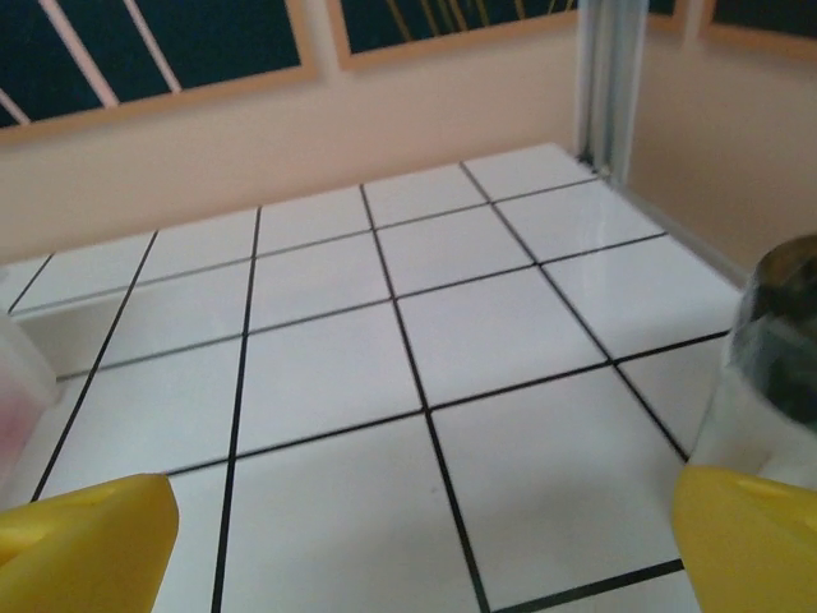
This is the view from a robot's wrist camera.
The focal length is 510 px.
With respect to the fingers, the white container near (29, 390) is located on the left.
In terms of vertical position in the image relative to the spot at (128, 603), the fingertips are further up.
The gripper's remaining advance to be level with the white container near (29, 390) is 7 inches.
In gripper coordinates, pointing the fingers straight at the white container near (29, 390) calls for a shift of 9 inches left and 4 inches down.
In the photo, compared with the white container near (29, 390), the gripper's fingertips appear lower.
